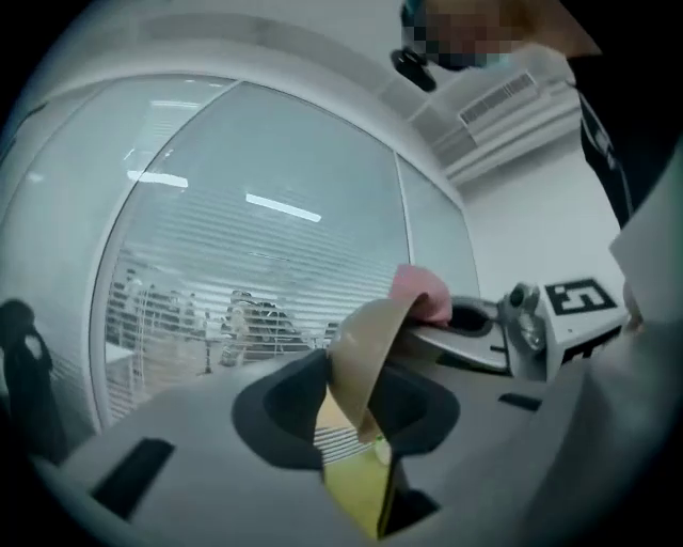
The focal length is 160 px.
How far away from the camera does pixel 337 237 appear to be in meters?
0.540

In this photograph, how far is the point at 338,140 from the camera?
67.2 centimetres

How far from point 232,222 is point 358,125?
3.101 feet

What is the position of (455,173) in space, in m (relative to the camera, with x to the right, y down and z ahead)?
(1.220, -1.065, 1.359)

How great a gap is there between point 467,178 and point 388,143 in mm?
1147

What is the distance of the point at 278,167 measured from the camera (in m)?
0.479

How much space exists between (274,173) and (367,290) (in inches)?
20.12

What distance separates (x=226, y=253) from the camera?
1.177 feet

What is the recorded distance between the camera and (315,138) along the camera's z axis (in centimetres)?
59.8

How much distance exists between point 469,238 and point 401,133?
3.772ft

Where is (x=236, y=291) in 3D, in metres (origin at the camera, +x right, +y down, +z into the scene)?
(-0.260, 0.046, 0.355)

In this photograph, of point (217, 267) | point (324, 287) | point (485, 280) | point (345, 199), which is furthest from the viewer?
point (485, 280)

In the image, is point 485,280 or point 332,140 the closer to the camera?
point 332,140

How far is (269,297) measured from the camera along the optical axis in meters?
0.394

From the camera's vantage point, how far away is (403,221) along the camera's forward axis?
75.3cm

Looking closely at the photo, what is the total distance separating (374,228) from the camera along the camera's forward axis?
63.6 centimetres

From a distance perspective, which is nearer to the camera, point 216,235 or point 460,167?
point 216,235
